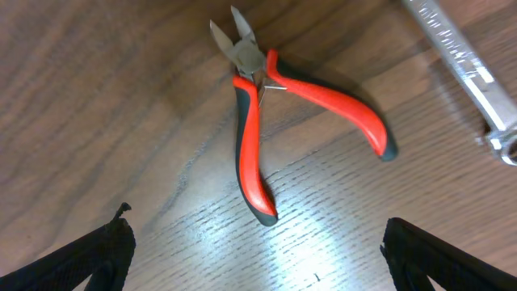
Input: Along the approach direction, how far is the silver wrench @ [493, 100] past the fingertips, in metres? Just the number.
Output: 0.05
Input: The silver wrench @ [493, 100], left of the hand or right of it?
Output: right
